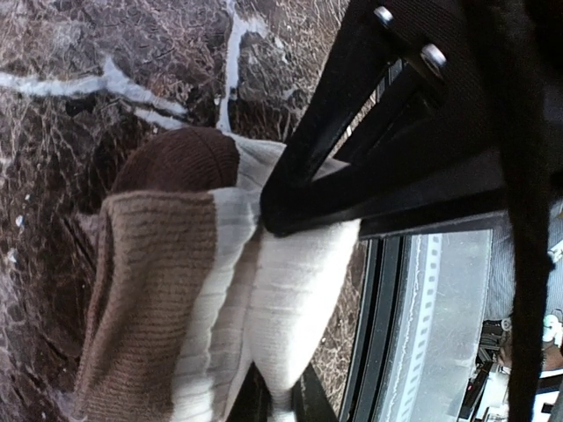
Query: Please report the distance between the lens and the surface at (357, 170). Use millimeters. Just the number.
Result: 63
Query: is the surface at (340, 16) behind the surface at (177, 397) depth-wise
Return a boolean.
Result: True
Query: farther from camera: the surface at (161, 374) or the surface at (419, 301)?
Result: surface at (419, 301)
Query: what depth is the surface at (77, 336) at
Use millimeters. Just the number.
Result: 63
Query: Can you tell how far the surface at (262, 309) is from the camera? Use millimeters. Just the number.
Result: 78
